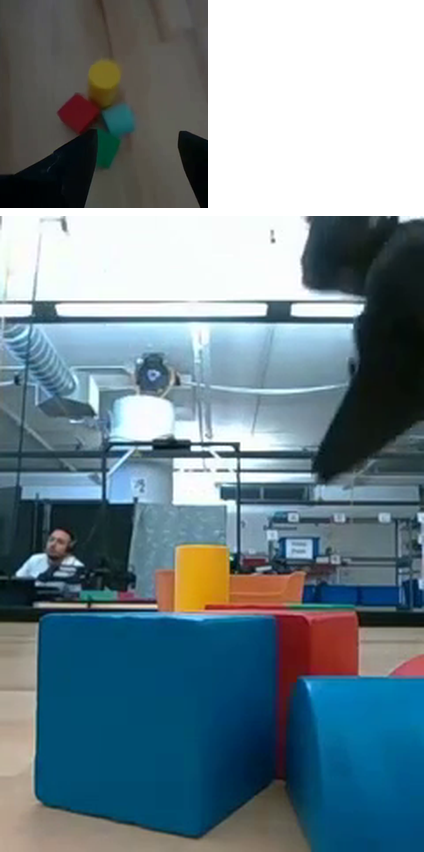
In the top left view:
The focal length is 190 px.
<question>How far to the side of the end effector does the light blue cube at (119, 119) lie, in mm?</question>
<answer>15 mm to the left</answer>
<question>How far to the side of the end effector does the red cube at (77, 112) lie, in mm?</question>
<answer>55 mm to the left</answer>
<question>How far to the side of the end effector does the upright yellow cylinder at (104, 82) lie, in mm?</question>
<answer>27 mm to the left</answer>
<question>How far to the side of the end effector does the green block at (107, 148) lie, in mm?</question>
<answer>25 mm to the left</answer>
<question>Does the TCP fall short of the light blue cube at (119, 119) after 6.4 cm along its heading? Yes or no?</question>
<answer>yes</answer>
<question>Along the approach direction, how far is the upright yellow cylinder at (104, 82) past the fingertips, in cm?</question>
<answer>6.7 cm</answer>
